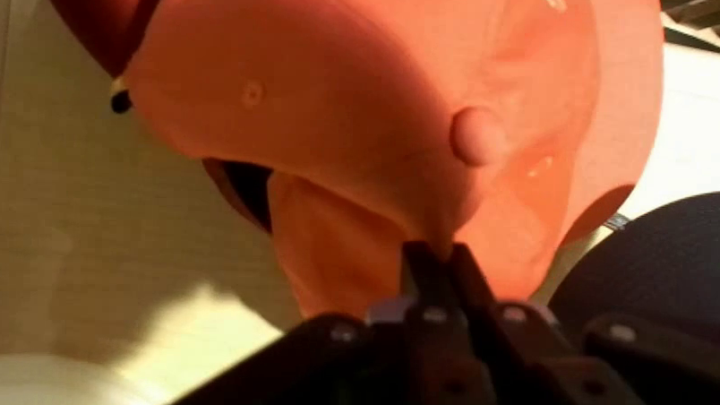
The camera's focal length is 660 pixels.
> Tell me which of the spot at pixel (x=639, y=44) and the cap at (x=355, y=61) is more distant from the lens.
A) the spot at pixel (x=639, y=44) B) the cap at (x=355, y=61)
A) the spot at pixel (x=639, y=44)
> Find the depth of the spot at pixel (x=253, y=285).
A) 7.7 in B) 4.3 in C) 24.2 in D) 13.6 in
D) 13.6 in
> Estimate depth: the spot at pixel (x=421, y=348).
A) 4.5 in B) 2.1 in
A) 4.5 in
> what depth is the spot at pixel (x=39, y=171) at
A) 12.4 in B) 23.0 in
A) 12.4 in
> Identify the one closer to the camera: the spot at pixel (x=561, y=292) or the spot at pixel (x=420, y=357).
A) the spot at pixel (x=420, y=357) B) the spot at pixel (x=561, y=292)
A) the spot at pixel (x=420, y=357)
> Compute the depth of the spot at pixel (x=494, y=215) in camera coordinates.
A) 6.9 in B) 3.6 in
A) 6.9 in
